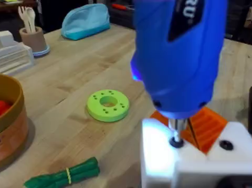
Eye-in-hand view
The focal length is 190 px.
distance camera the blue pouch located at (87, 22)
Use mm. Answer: Looks like 703 mm.
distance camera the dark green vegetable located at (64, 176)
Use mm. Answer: Looks like 266 mm.
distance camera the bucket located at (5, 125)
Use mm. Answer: Looks like 253 mm.
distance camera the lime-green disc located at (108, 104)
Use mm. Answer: Looks like 420 mm.
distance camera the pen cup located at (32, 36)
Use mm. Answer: Looks like 532 mm.
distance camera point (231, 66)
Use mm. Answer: Looks like 630 mm.
